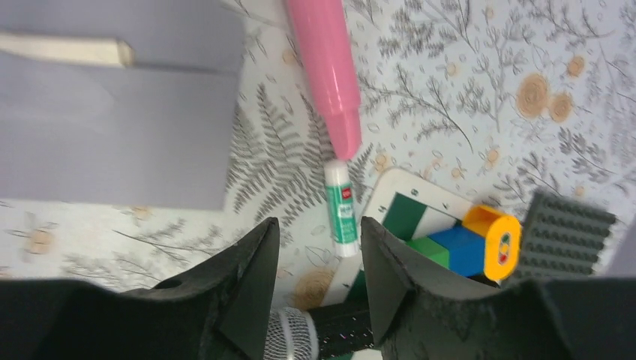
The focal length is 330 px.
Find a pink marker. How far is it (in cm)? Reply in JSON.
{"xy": [316, 15], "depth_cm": 19.0}
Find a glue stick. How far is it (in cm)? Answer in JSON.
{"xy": [337, 172], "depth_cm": 23.7}
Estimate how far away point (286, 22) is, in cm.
21.5
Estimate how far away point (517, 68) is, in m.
0.285
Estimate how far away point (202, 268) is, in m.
0.087
